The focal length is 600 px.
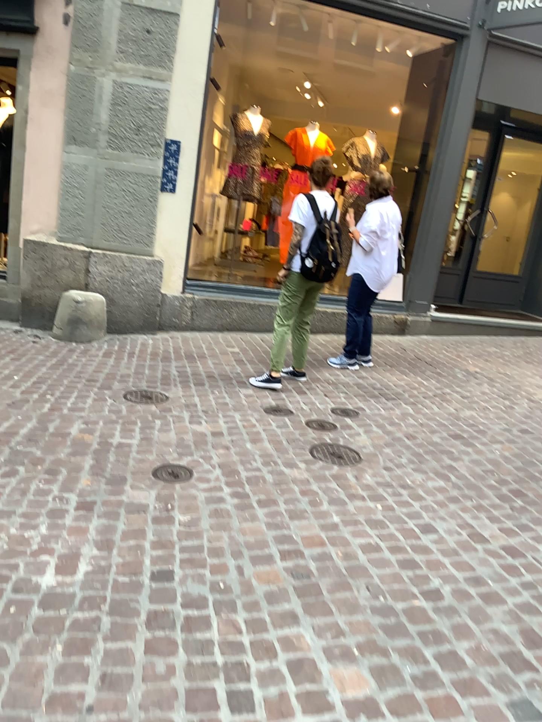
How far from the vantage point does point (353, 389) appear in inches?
181

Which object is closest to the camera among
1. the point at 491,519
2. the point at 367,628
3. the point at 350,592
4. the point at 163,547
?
the point at 367,628

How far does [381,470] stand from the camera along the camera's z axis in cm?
320

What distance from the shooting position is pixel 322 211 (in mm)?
4168

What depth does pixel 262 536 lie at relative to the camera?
245cm

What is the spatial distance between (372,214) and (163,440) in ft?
8.38

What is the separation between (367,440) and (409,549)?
121 cm

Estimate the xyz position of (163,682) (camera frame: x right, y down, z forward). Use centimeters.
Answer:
(-29, 90, 165)

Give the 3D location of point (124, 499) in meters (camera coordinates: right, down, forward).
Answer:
(-0.64, 0.64, 2.64)

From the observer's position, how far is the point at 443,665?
71.7 inches

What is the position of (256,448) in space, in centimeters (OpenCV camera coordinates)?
(-7, 53, 335)

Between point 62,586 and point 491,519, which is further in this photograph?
point 491,519

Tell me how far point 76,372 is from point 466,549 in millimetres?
2990

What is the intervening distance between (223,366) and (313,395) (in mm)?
845

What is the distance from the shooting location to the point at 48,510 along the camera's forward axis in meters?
2.49

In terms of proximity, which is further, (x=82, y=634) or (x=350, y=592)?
(x=350, y=592)

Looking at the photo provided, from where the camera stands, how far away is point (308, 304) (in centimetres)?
447

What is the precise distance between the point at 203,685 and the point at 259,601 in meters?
0.42

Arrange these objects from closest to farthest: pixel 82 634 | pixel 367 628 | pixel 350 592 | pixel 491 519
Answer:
pixel 82 634 → pixel 367 628 → pixel 350 592 → pixel 491 519

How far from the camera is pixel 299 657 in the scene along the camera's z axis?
180 cm

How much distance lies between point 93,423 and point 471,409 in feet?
8.66

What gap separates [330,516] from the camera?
2.66 meters
